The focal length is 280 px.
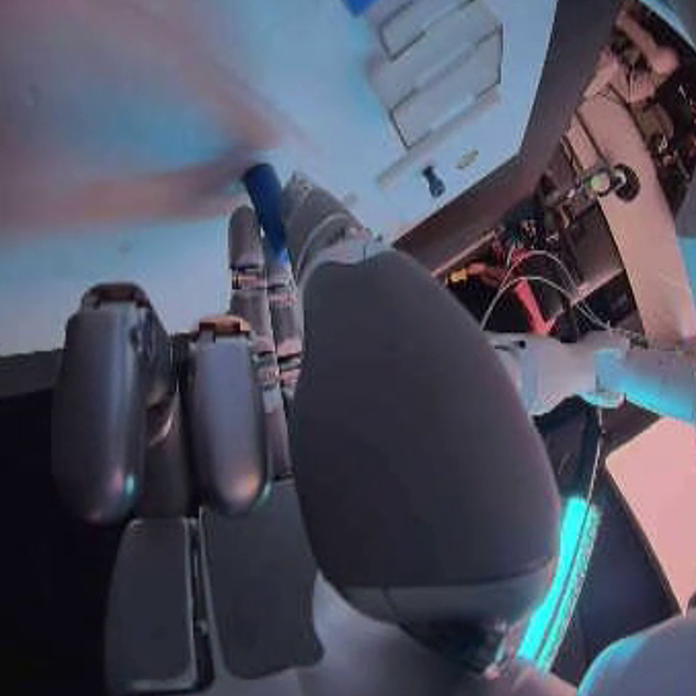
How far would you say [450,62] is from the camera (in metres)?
0.095

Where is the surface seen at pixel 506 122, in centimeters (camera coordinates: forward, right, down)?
(19.5, 14.9, -16.2)

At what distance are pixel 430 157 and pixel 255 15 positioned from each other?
161 millimetres

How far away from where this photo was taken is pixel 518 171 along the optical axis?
345 mm

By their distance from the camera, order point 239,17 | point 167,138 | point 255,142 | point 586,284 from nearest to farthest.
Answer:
point 239,17, point 167,138, point 255,142, point 586,284

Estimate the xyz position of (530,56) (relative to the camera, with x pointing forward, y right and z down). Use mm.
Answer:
(125, 133, -160)

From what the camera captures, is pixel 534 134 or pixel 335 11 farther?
pixel 534 134

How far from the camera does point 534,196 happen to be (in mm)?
548

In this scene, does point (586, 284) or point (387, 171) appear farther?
point (586, 284)

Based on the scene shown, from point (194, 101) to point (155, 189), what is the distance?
0.132ft

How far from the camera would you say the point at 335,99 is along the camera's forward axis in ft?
0.357

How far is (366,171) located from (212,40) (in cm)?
13.2

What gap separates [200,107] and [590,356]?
630 millimetres

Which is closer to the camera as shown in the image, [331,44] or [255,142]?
[331,44]

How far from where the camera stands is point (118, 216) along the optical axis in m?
0.094

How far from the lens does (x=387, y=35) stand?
79 millimetres

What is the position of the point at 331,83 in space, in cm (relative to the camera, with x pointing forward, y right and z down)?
(9.9, -0.7, -9.4)

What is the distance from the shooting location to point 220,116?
0.087 meters

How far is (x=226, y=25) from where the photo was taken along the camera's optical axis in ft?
0.190

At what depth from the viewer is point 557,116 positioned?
229 mm

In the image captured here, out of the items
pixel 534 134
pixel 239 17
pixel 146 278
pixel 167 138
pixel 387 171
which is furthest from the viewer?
pixel 534 134

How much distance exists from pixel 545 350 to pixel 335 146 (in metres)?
0.449
